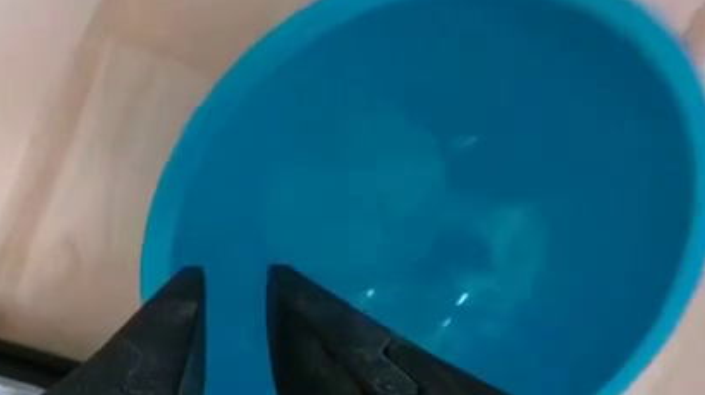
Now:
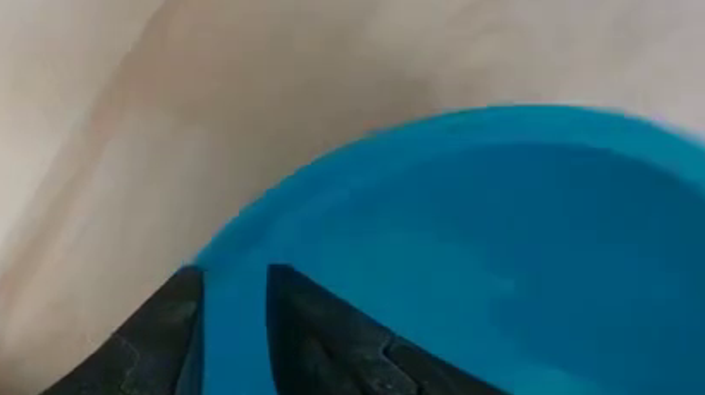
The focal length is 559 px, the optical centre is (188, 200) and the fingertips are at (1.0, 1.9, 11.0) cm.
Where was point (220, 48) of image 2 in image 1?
[168, 8]
